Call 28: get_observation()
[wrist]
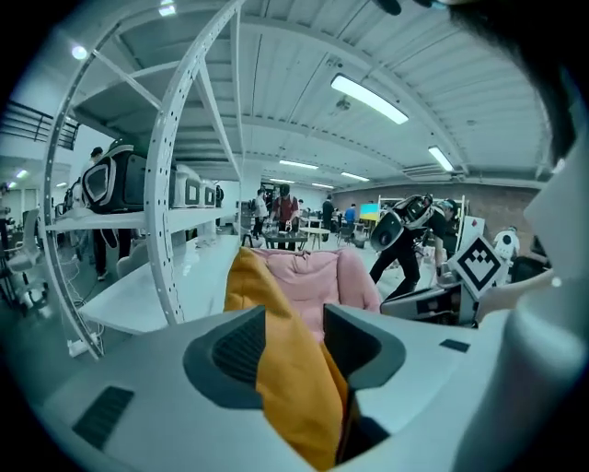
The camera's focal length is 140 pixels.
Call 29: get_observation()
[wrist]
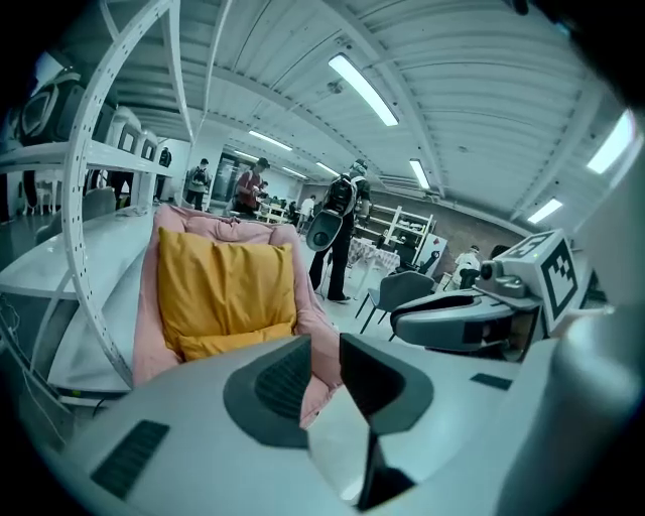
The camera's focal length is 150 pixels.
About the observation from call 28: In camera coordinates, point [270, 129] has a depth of 2.64 m.
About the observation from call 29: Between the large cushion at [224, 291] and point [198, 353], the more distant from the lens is the large cushion at [224, 291].
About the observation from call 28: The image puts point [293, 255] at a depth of 0.66 m.
